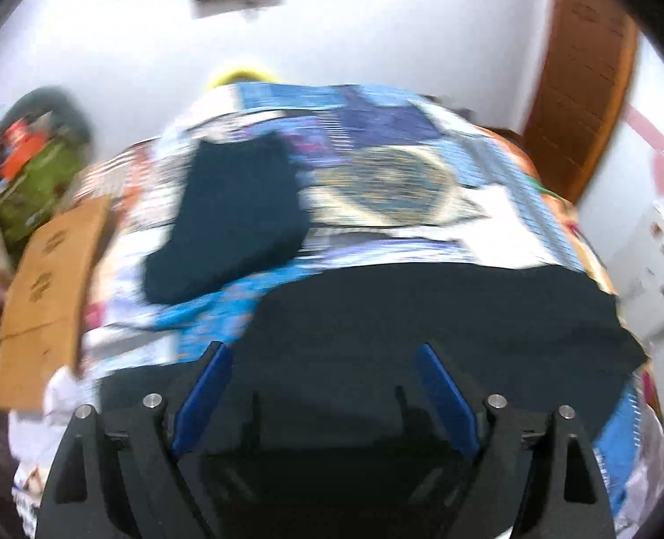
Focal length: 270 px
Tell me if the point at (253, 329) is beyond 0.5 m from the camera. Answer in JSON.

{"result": false}

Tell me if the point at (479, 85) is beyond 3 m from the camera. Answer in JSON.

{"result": false}

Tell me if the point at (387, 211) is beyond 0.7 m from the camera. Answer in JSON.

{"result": false}

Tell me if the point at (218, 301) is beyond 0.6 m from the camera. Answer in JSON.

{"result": false}

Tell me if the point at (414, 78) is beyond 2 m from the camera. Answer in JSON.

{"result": false}

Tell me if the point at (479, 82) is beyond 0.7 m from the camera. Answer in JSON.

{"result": true}

